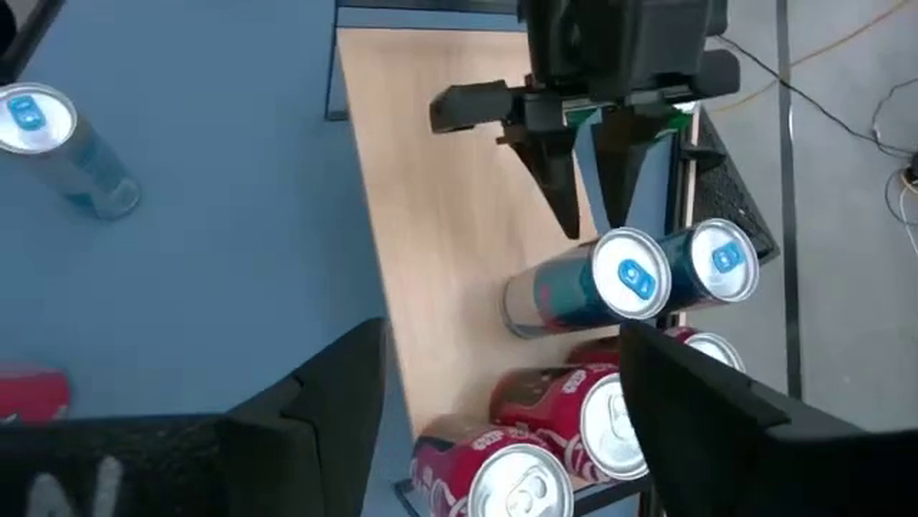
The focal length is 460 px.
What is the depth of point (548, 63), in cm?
24.6
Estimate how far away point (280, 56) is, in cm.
51.2
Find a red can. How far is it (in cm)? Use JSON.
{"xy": [562, 402], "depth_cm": 25.0}
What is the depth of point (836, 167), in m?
2.039
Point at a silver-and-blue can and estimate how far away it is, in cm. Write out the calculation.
Position in the image: (600, 286)
Endpoints: (578, 247), (592, 328)
Apparent span = √((592 − 578)² + (328 − 247)²) = 82 px
True span ≈ 4.9 cm
Distance from the camera = focal length × true span / apparent span = 460 × 4.9 / 82 = 27.5 cm
